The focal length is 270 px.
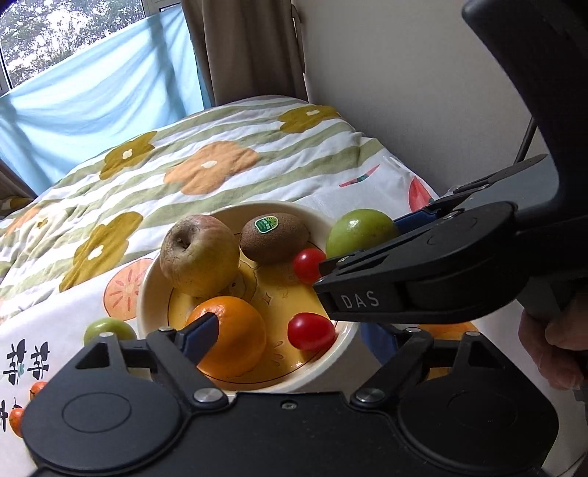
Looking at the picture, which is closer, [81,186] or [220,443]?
[220,443]

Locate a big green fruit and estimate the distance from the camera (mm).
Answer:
(360, 231), 170 mm

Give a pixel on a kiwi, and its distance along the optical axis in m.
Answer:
(273, 233), 0.244 m

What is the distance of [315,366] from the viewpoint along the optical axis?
0.172m

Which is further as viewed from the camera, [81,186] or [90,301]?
[81,186]

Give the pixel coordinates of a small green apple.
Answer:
(108, 328)

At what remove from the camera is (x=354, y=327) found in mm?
184

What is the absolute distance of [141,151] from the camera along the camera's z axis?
91.1cm

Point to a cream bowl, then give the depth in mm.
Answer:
(146, 289), 229 mm

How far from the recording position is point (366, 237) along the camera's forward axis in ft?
0.552

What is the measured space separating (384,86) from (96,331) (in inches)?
39.86

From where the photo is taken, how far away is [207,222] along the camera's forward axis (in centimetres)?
22.1

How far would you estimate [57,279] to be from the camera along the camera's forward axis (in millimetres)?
562

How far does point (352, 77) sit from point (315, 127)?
0.344m

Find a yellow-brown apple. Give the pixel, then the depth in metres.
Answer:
(200, 255), 0.207 metres

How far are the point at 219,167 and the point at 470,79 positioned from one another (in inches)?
29.34

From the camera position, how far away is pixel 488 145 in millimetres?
535

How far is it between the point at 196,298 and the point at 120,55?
145.2 centimetres

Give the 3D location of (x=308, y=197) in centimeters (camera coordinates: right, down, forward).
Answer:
(2.4, -7.1, 33.9)

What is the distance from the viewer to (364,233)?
6.67 inches

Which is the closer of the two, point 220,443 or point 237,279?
point 220,443

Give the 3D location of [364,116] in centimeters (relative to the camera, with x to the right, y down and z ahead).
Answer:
(30.0, -55.1, 96.7)
